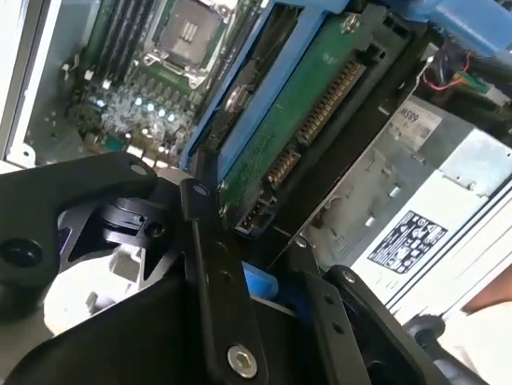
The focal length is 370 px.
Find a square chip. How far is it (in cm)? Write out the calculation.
Pixel: (187, 35)
Opposite edges: (175, 60), (201, 5)
Size in the image = √((201 - 175)² + (60 - 5)²) = 61 px
Real size ≈ 6.4 cm
Depth = focal length · real size / size in the image = 370 · 6.4 / 61 = 38.8 cm
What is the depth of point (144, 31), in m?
0.399
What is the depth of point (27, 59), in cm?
27.5
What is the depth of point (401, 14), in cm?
9.2
